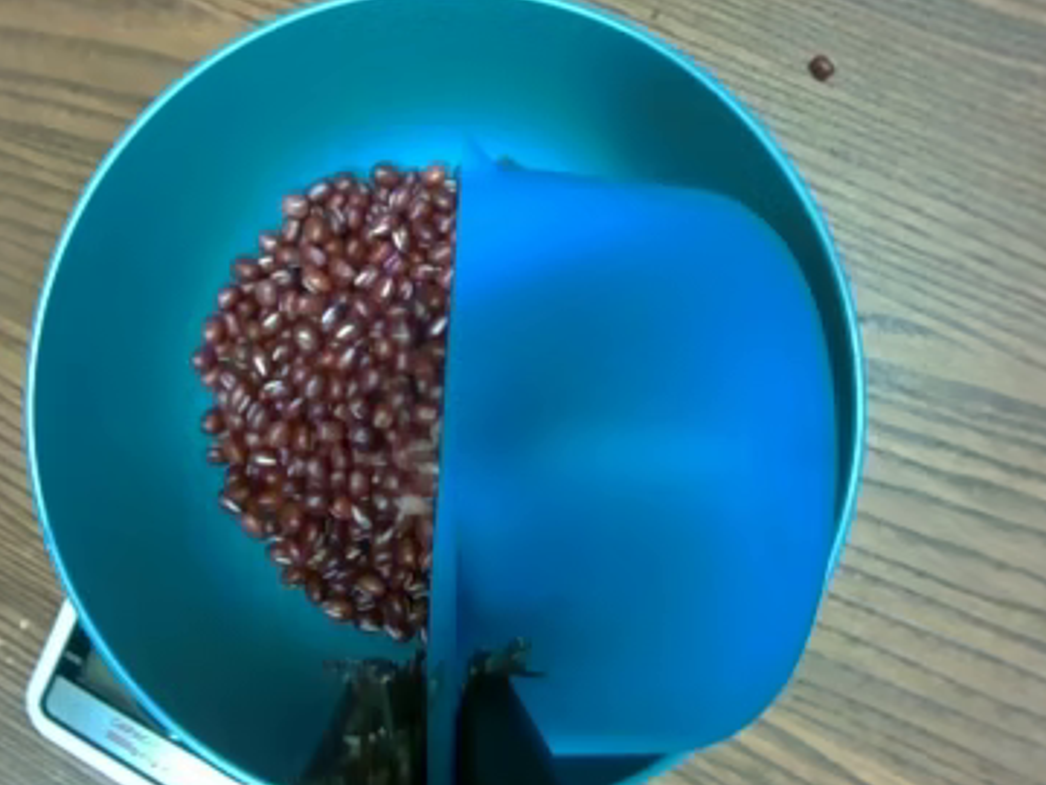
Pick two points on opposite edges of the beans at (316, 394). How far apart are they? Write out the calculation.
Physical size ≈ 10.2 cm
Edge pixels: (301, 589), (333, 178)
Apparent size = √((333 − 301)² + (589 − 178)²) = 412 px
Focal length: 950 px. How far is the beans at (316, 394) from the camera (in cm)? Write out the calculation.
Distance = focal length × physical size / apparent size = 950 × 10.2 / 412 = 23.5 cm
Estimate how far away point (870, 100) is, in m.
0.278
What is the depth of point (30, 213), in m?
0.308
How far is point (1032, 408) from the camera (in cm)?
26.6
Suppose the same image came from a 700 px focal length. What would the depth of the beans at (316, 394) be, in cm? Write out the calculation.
Distance = focal length × physical size / apparent size = 700 × 10.2 / 412 = 17.3 cm
